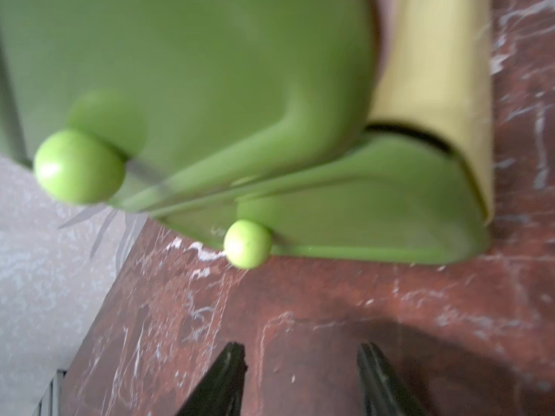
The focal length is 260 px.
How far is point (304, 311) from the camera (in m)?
0.141
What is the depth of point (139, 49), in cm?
4.8
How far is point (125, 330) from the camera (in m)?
0.315
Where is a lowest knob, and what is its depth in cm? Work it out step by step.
Pixel: (247, 243)
Endpoints: (224, 240), (271, 249)
Span in the image = √((271 - 224)² + (249 - 240)²) = 48 px
Physical span ≈ 2.3 cm
Depth = focal length × physical span / span in the image = 260 × 2.3 / 48 = 12.5 cm
